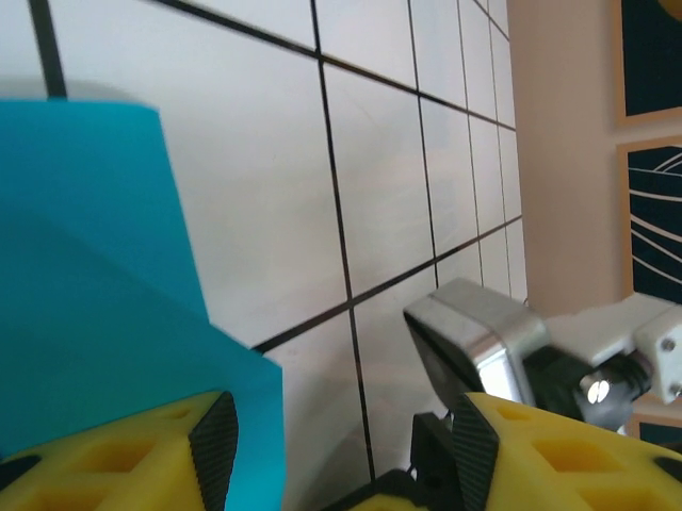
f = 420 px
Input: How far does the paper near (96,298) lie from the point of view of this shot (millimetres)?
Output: 88
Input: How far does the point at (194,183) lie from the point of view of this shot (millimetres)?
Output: 114
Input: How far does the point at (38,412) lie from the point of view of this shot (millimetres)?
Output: 78
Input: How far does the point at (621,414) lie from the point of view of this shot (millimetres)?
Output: 100
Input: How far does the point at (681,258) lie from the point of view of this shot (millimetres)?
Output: 487
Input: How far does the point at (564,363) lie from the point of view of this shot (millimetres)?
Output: 100
